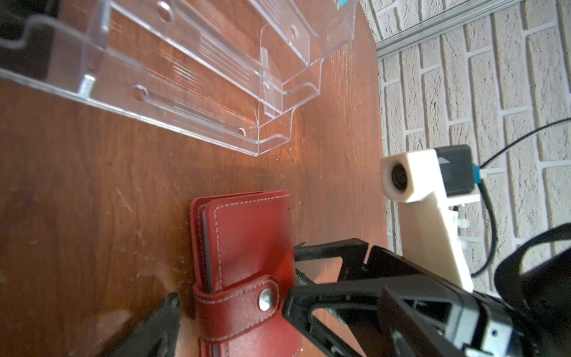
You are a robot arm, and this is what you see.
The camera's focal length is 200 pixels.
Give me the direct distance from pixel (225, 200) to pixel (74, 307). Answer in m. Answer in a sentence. Measured in 3D, the distance from pixel (225, 200) to pixel (74, 307) is 0.065 metres.
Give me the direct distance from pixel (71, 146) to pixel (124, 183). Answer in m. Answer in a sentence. Measured in 3D, the distance from pixel (71, 146) to pixel (124, 183) is 0.021 metres.
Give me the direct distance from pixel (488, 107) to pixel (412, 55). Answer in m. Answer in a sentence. Measured in 3D, the distance from pixel (488, 107) to pixel (412, 55) is 0.226 metres.
